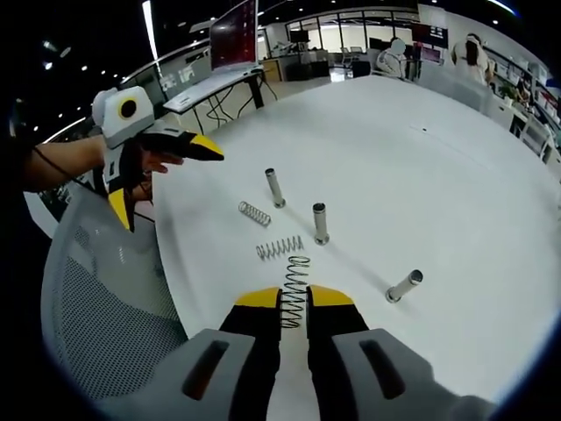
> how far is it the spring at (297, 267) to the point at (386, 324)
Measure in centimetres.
11.1 cm
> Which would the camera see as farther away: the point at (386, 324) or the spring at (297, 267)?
The spring at (297, 267)
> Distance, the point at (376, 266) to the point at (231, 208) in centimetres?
21.2 cm
